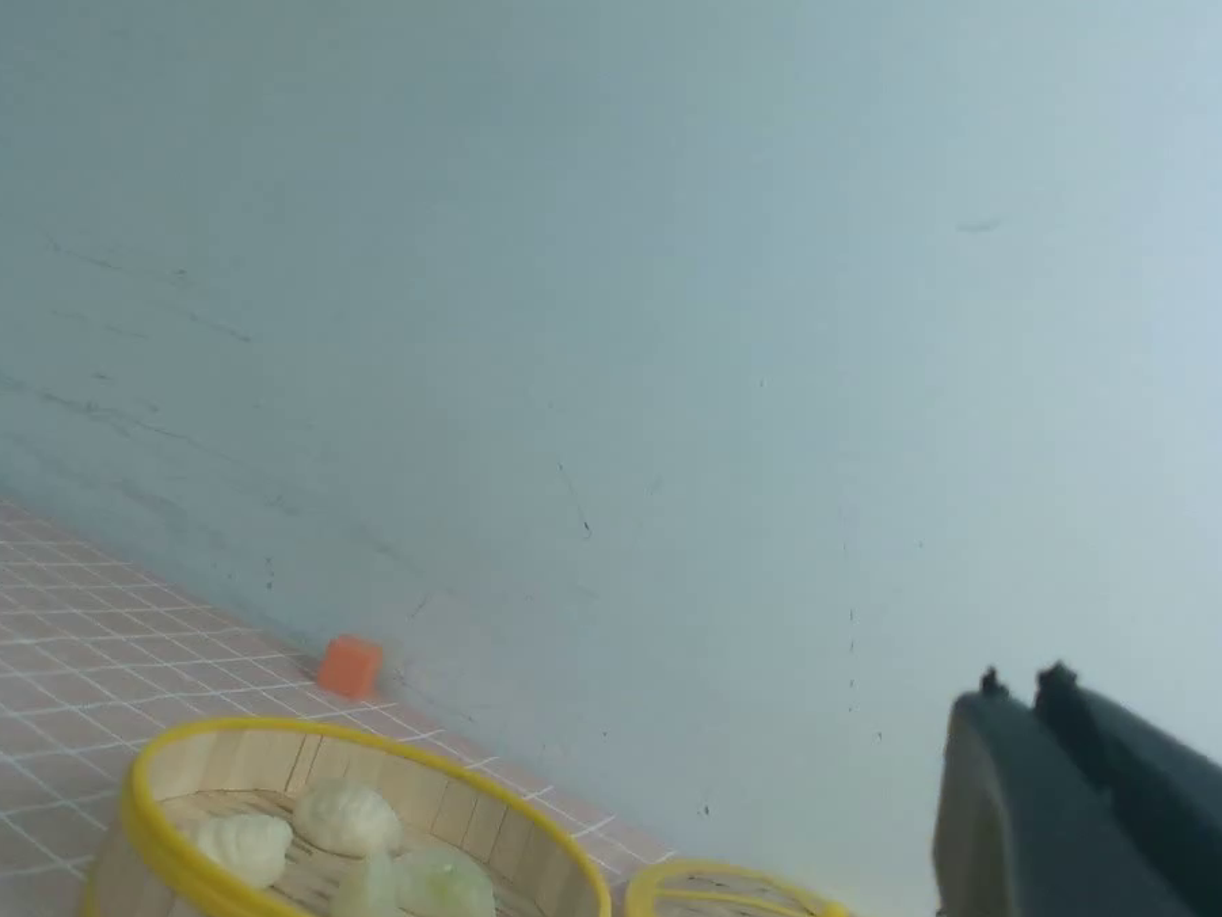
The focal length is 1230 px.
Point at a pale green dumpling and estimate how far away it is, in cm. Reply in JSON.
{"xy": [442, 881], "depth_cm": 55.7}
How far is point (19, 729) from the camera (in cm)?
68.0
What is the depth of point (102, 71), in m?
1.027
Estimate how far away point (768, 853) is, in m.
0.792
